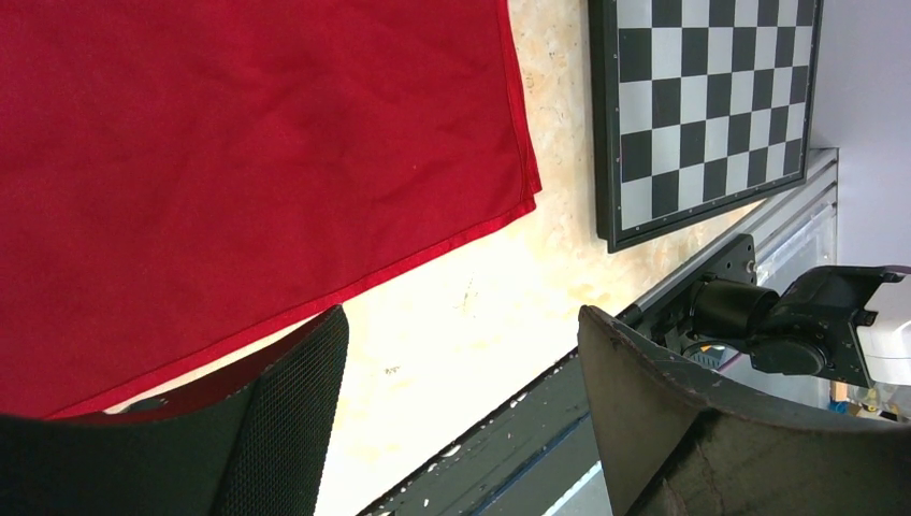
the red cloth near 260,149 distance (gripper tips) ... 14.7 cm.
